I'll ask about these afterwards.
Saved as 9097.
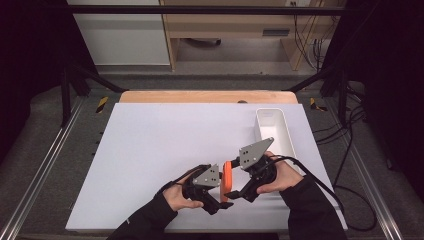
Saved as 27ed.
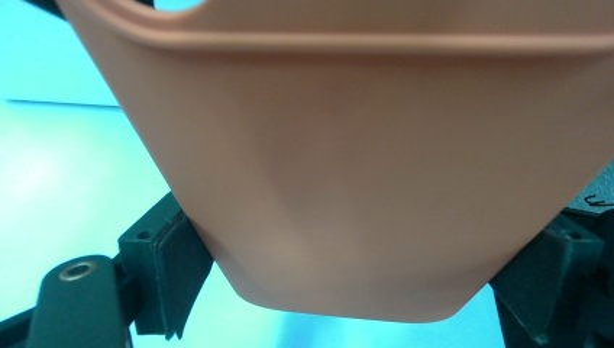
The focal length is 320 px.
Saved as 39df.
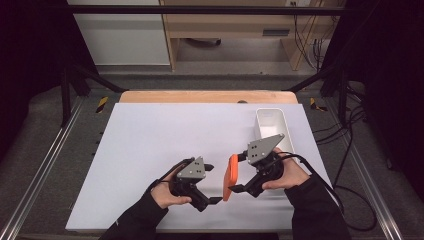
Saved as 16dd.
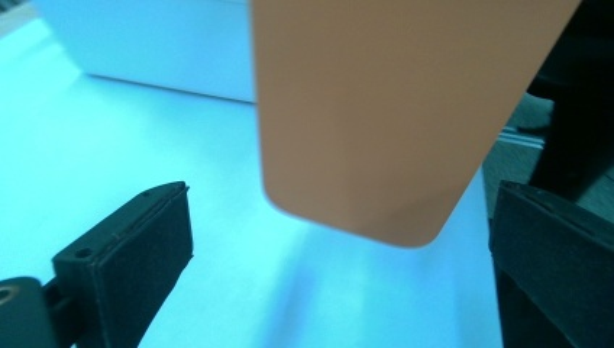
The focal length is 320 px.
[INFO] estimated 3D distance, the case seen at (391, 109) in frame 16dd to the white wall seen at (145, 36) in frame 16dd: 0.237 meters
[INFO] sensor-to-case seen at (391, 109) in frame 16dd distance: 0.079 meters
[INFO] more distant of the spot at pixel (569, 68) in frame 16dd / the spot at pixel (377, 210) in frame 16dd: the spot at pixel (569, 68) in frame 16dd
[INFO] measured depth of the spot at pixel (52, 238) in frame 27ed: 0.185 meters
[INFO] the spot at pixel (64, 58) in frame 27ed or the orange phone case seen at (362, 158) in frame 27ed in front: the orange phone case seen at (362, 158) in frame 27ed
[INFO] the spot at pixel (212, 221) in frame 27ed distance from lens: 0.067 meters
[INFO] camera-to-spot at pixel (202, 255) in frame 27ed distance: 0.080 meters
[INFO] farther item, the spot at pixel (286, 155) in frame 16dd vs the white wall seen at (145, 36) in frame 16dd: the white wall seen at (145, 36) in frame 16dd
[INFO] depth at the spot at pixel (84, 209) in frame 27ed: 0.196 meters
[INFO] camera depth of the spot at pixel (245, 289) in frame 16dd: 0.178 meters
